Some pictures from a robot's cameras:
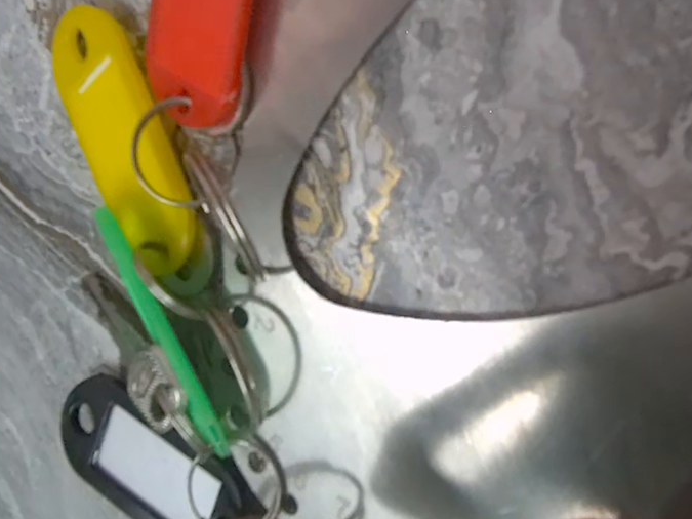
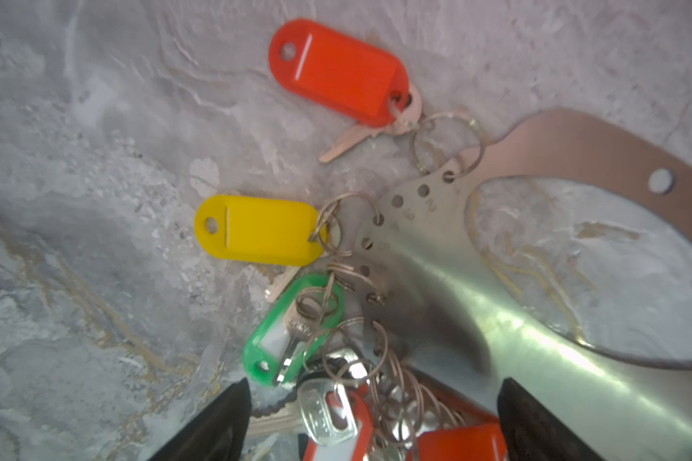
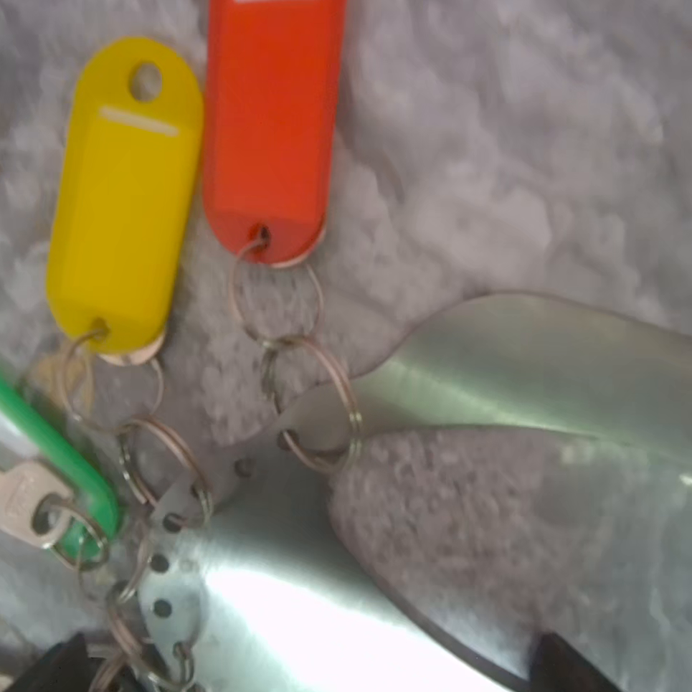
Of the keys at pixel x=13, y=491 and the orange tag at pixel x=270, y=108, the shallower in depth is the orange tag.
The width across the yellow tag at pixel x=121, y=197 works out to 0.022 m.
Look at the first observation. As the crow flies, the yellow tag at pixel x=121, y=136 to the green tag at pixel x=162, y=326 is 0.033 m.
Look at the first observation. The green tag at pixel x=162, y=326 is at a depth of 0.123 m.
